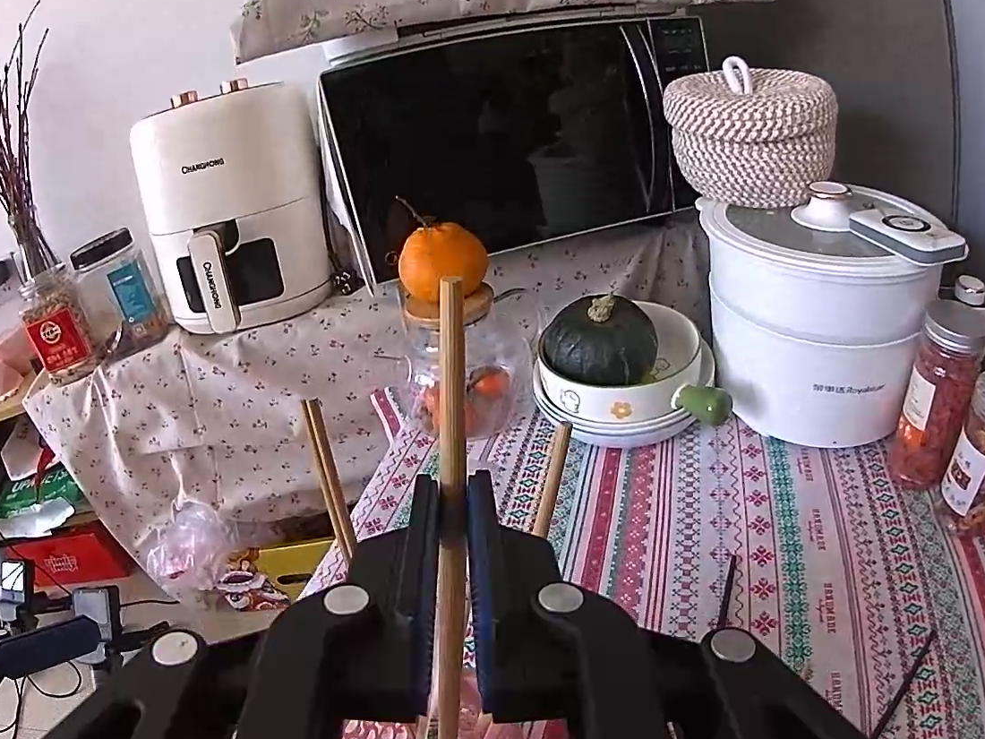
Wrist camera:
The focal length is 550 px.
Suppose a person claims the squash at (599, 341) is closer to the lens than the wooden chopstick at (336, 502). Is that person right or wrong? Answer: wrong
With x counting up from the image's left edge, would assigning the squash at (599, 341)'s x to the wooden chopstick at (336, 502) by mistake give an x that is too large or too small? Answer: too large
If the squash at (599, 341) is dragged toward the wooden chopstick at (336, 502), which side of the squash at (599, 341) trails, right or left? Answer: right
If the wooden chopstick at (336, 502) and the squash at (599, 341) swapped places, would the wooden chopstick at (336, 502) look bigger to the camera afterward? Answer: no
